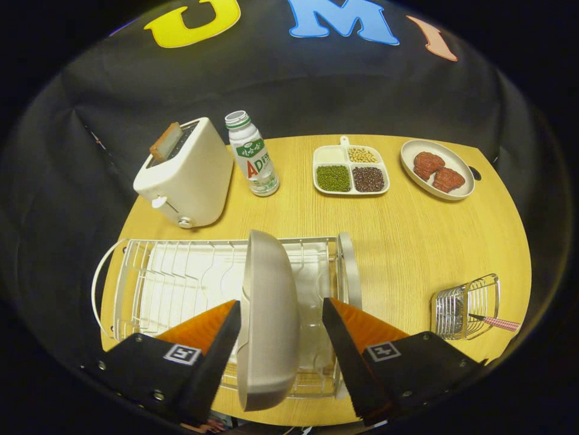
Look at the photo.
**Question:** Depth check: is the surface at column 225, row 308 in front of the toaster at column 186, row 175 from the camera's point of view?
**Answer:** yes

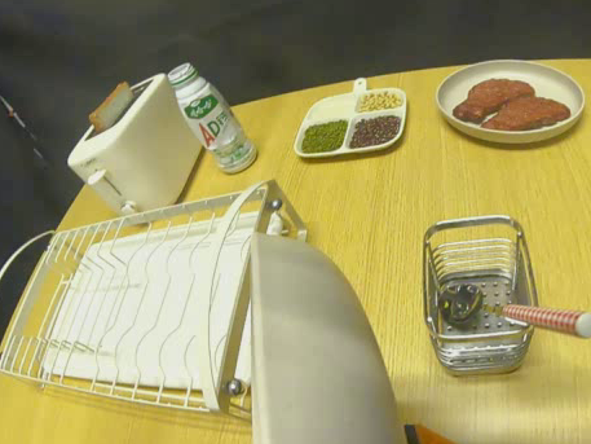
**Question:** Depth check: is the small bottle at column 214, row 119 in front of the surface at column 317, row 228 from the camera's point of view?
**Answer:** no

